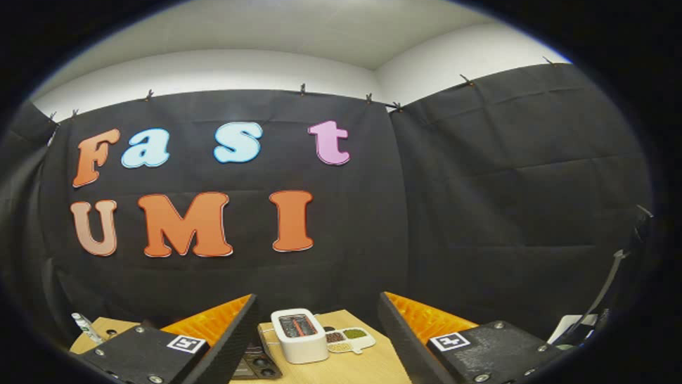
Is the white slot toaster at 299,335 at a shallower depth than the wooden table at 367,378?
No.
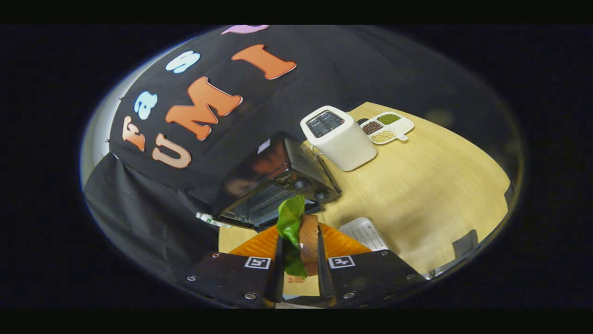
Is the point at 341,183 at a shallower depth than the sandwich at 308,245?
No.
